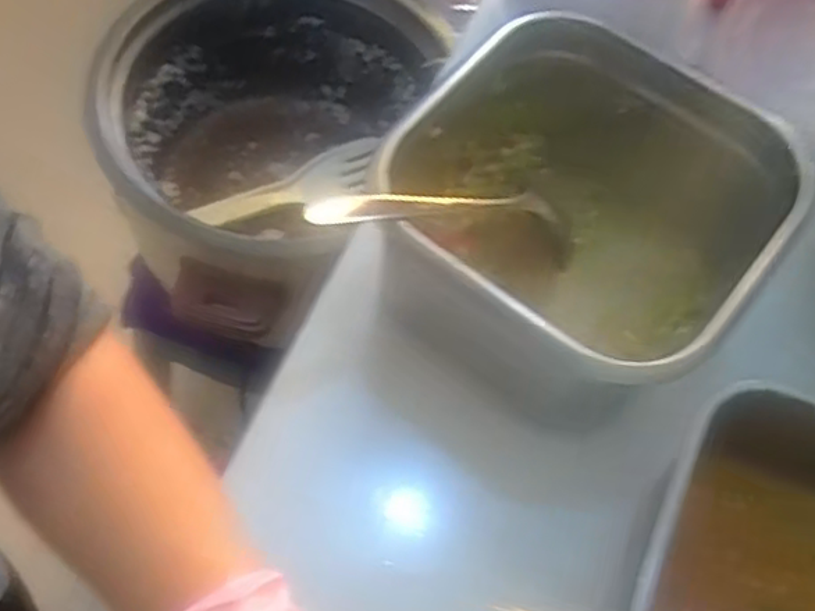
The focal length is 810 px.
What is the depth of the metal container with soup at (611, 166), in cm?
43.9
